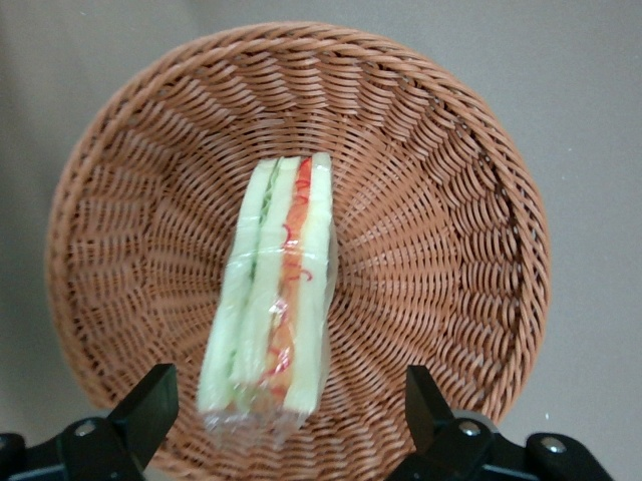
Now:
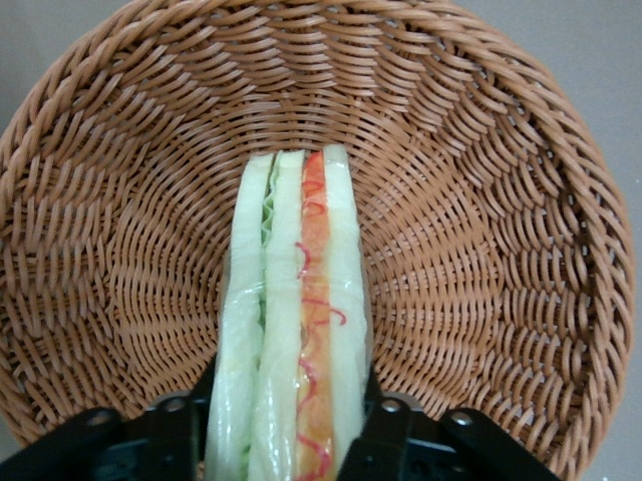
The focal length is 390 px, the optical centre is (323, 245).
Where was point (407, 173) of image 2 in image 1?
[384, 174]
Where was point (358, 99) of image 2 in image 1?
[345, 117]
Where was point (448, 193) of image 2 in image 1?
[417, 189]
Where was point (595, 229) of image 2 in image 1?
[519, 214]
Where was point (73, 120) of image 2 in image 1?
[127, 136]
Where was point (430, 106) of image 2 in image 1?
[400, 122]
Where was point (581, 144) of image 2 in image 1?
[508, 152]
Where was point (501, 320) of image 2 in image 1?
[460, 288]
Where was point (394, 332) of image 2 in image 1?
[376, 298]
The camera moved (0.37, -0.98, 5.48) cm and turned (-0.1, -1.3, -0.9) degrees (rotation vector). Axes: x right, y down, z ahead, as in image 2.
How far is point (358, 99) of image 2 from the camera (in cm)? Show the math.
In image 1: (345, 117)
Lens distortion: small
Corrected for the turn = (345, 117) rotated by (0.1, 1.3, 0.9) degrees = (356, 116)
Disparity in y = 116 - 99 = 17 px
Pixels from centre = 116 - 245 = -129 px
Depth = (focal length × move down - pixels from centre × move ahead) / disparity = (390 × (-0.98) - (-129) × 5.48) / 17 = (-382.2 - (-706.92)) / 17 = 324.72 / 17 = 19.1 cm
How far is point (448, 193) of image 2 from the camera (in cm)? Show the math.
In image 1: (417, 189)
Lens distortion: small
Corrected for the turn = (417, 189) rotated by (0.1, 1.3, 0.9) degrees = (427, 190)
Disparity in x = 427 - 448 = -21 px
Pixels from centre = 427 - 323 = 104 px
Depth = (focal length × move right - pixels from centre × move ahead) / disparity = (390 × 0.37 - 104 × 5.48) / (-21) = (144.3 - 569.92) / (-21) = -425.62 / (-21) = 20.3 cm
